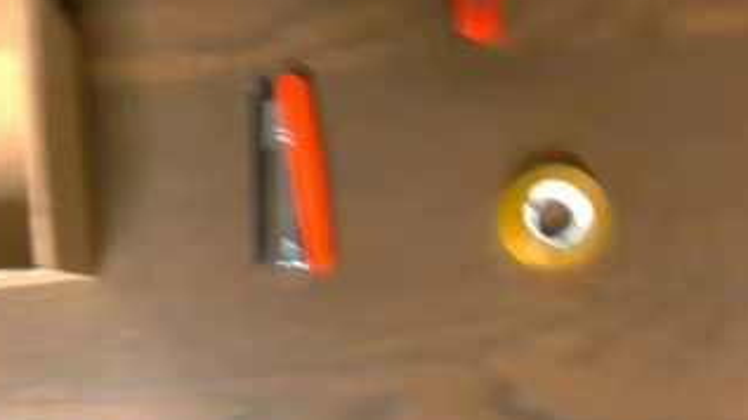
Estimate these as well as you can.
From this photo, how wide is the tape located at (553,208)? Approximately 0.061 m
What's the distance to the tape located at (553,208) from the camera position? Approximately 0.423 m
